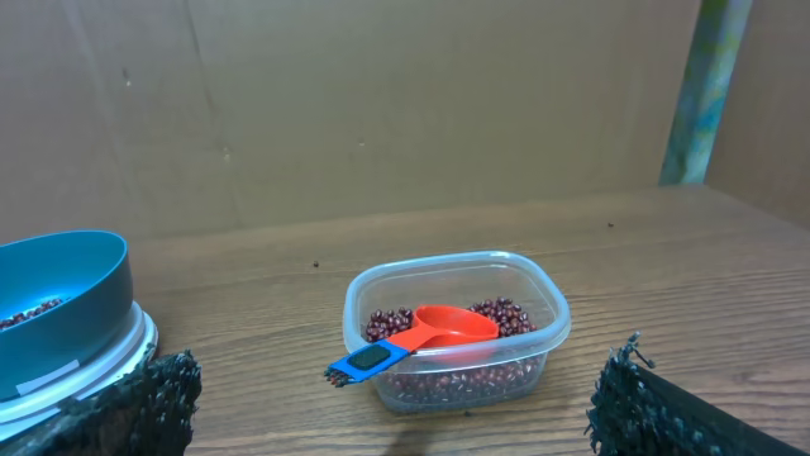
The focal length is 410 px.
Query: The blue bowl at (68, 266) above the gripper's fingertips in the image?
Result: Yes
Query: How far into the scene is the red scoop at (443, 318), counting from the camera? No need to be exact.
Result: 0.34m
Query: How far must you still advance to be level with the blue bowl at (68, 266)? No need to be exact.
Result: 0.27m
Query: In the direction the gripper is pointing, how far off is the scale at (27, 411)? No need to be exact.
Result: 0.13m
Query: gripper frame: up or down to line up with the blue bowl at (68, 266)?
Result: Down
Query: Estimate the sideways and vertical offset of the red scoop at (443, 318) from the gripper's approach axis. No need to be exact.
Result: Right by 0.03m and down by 0.14m
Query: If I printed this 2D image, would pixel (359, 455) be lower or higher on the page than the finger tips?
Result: Lower
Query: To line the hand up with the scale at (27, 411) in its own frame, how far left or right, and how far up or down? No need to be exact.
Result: Left by 0.27m and down by 0.17m
